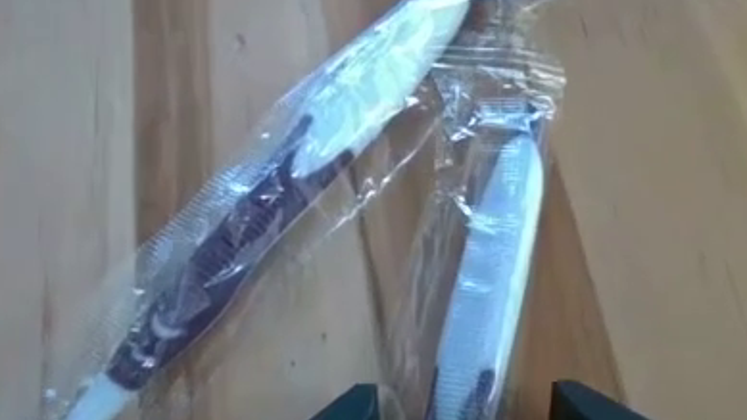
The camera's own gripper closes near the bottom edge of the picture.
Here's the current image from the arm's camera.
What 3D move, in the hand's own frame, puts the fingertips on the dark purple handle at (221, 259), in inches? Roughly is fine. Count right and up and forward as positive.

[-2, 1, 1]

